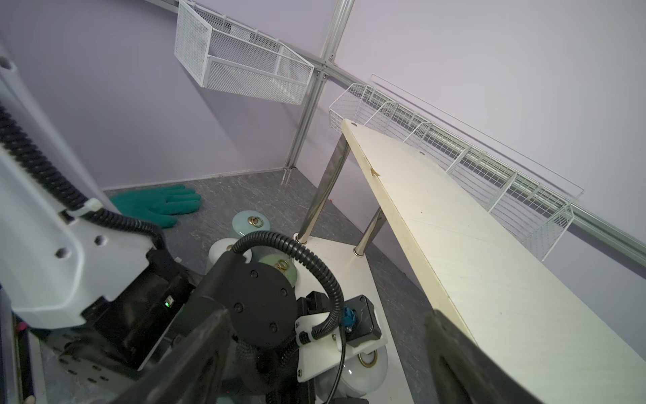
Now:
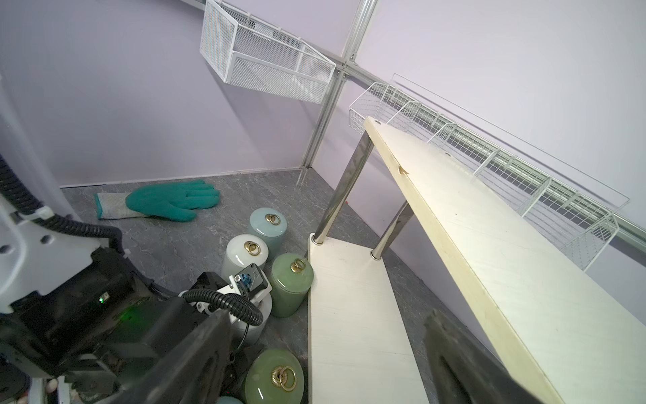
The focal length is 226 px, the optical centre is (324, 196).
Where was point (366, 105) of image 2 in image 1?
[346, 105]
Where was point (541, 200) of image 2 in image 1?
[509, 193]
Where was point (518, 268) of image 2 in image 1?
[474, 260]
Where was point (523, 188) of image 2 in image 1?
[493, 182]
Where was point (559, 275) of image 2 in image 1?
[512, 264]
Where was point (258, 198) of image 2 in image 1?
[241, 201]
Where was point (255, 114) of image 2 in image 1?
[235, 117]
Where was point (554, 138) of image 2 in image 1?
[519, 135]
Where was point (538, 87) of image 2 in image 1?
[503, 87]
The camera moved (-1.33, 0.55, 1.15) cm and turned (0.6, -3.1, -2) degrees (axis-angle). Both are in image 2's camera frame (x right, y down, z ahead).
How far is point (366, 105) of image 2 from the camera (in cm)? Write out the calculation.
In image 1: (346, 105)
Lens distortion: small, but non-square pixels can throw off triangulation
Depth by eye: about 75.4 cm
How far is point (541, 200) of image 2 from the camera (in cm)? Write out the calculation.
In image 1: (509, 193)
Lens distortion: small
With the camera's turn undone = (509, 193) rotated by (-0.6, 3.1, 2) degrees = (530, 202)
Disparity in x = 530 - 541 = -11 px
Pixels from centre = 530 - 324 = 206 px
Depth = (focal length * move right - pixels from centre * move ahead) / disparity = (226 * (-1.33) - 206 * 1.15) / (-11) = (-300.58 - 236.9) / (-11) = -537.48 / (-11) = 48.9 cm
